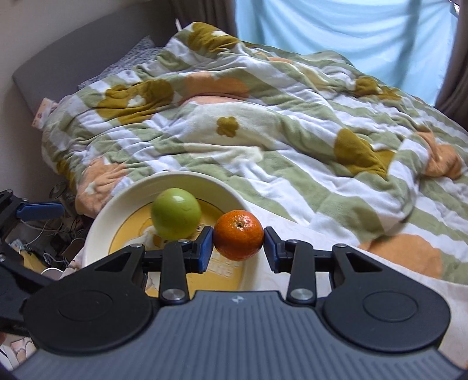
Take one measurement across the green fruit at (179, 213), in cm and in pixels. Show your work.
Actual span: about 5.2 cm
Opposite edges: (150, 218), (201, 210)
Span in pixels = sqrt((201 - 150)^2 + (218 - 210)^2) = 52 px
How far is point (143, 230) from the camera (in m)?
0.235
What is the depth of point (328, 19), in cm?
87.6
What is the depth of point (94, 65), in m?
0.832
